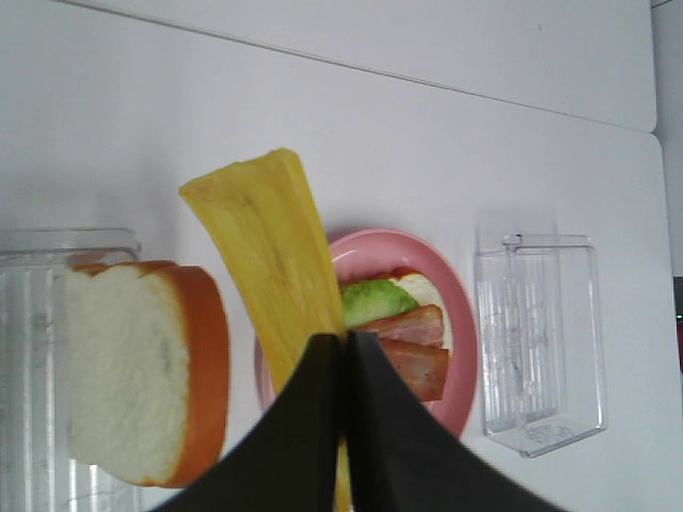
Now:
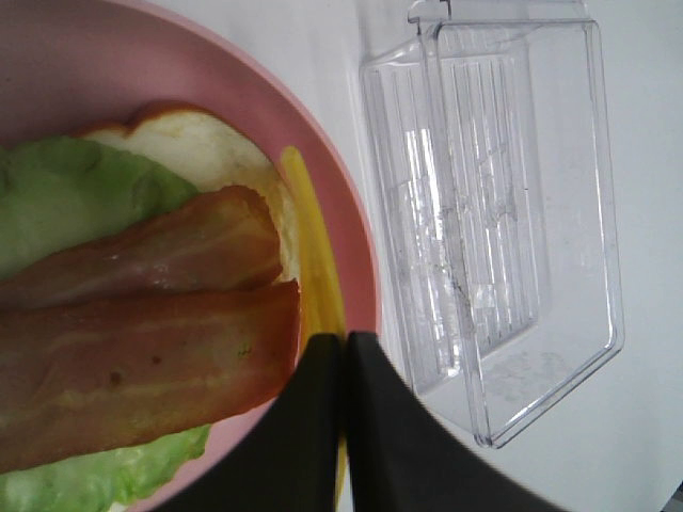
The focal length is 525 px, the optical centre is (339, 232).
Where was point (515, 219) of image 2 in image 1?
[547, 346]
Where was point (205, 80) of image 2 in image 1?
[422, 261]
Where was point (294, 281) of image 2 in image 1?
[447, 349]
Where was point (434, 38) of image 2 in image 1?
[514, 252]
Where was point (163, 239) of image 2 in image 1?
[408, 321]
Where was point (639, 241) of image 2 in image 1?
[631, 378]
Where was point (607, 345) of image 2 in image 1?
[598, 426]
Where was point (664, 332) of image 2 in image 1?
[650, 449]
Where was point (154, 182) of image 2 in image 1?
[406, 299]
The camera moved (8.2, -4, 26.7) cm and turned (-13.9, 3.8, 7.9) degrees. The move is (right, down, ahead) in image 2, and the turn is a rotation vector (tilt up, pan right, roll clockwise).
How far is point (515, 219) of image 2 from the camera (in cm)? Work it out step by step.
In image 1: (547, 346)
Lens distortion: small
Without the rotation = (547, 346) rotated by (13.9, -3.8, -7.9) degrees = (509, 190)
Shift in y = 190 − 219 = -29 px
Pixels from centre = 190 − 232 = -42 px
Depth = (focal length × move down − pixels from centre × move ahead) / shift = (525 × (-4) − (-42) × 26.7) / (-29) = (-2100 − (-1121.4)) / (-29) = -978.6 / (-29) = 33.7 cm
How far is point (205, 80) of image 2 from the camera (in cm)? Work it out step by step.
In image 1: (422, 261)
Lens distortion: small
Without the rotation = (422, 261) rotated by (13.9, -3.8, -7.9) degrees = (382, 124)
Shift in x = 382 − 205 = 177 px
Pixels from centre = 382 − 339 = 43 px
Depth = (focal length × move right − pixels from centre × move ahead) / shift = (525 × 8.2 − 43 × 26.7) / 177 = (4305 − 1148.1) / 177 = 3156.9 / 177 = 17.8 cm
